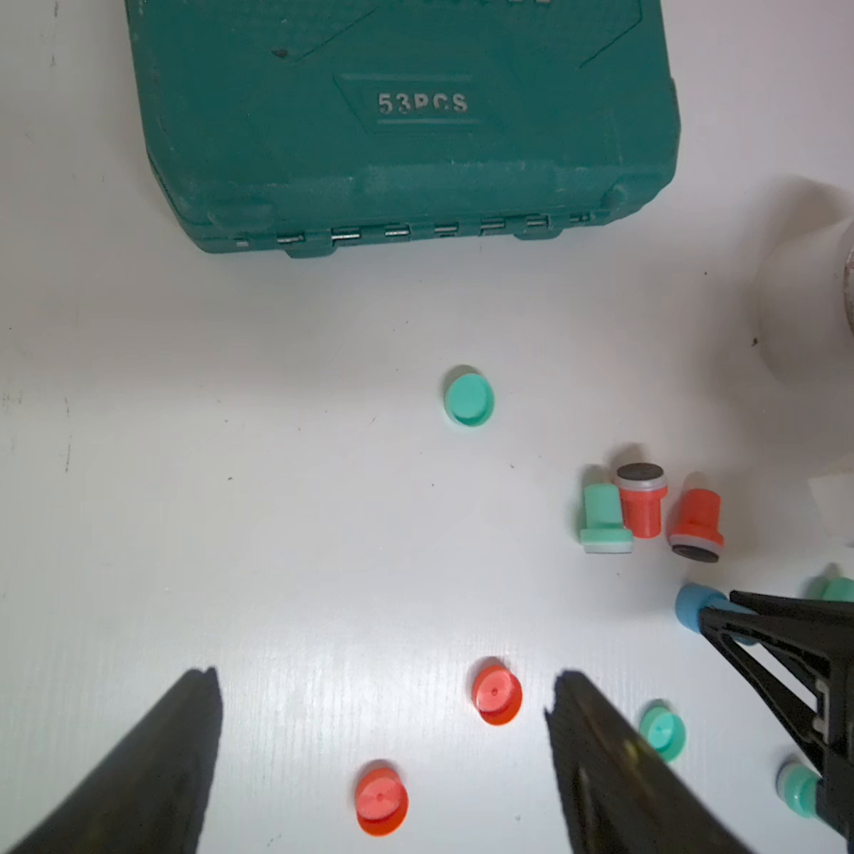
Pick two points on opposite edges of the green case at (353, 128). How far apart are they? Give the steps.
Actual size ≈ 23.8 cm
Edge pixels: (143, 128), (679, 128)
Apparent size = 679 − 143 = 536 px
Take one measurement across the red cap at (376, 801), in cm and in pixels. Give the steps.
Actual size ≈ 2.6 cm
Edge pixels: (356, 801), (408, 801)
Apparent size = 408 − 356 = 52 px
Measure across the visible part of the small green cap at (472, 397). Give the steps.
Actual size ≈ 2.8 cm
Edge pixels: (451, 419), (488, 382)
Apparent size = √((488 − 451)² + (419 − 382)²) = 52 px
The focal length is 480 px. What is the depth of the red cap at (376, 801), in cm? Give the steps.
Distance = focal length × actual size ÷ apparent size = 480 × 2.6 ÷ 52 = 24.0 cm
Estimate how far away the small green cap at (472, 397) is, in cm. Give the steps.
Distance = focal length × actual size ÷ apparent size = 480 × 2.8 ÷ 52 = 25.8 cm
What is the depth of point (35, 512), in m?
0.210
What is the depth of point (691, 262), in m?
0.297
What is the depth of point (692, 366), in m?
0.294
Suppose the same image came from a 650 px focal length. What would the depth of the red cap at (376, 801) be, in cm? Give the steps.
Distance = focal length × actual size ÷ apparent size = 650 × 2.6 ÷ 52 = 32.5 cm
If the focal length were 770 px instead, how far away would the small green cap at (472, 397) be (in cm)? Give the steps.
Distance = focal length × actual size ÷ apparent size = 770 × 2.8 ÷ 52 = 41.5 cm
